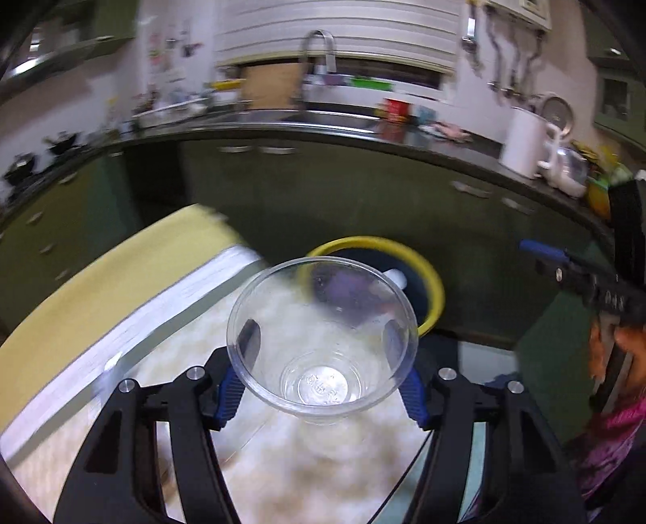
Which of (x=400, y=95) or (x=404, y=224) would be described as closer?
(x=404, y=224)

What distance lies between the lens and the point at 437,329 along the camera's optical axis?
1.05 m

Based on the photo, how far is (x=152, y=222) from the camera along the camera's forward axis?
1.29 meters

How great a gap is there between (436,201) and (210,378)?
0.77 m

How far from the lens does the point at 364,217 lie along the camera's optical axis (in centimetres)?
82.5

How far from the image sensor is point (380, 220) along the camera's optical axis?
0.81 metres

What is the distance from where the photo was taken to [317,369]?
0.15 meters

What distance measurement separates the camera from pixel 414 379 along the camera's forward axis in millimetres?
78

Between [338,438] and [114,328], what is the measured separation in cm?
29.9

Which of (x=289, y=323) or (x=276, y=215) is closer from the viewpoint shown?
(x=289, y=323)

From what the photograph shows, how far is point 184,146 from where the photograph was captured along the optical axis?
864mm

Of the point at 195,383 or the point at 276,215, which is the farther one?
the point at 276,215

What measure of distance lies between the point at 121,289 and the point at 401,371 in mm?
379

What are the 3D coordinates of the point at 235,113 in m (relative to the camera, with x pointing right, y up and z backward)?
(-0.457, 0.811, -1.101)

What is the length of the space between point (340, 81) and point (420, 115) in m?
0.44

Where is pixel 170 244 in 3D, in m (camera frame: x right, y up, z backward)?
(-0.245, 0.032, -0.354)

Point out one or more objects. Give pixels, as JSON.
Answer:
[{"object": "white jug", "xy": [525, 141]}, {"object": "clear plastic cup", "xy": [318, 386]}]

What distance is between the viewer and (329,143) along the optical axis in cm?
69.7
